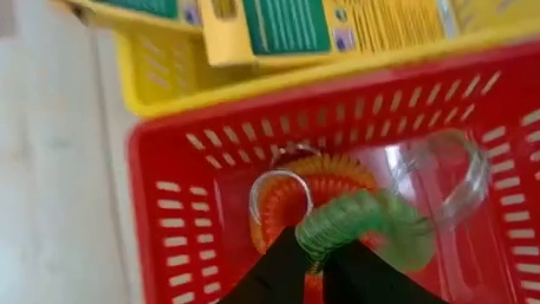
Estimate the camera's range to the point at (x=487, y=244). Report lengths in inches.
6.4 in

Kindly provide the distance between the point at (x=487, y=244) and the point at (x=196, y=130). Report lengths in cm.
13.3 cm

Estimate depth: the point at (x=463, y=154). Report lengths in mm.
171 mm

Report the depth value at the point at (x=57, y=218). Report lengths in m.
0.192 m

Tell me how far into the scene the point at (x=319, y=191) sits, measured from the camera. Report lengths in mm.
143 mm

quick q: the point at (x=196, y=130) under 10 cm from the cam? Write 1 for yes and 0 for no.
0

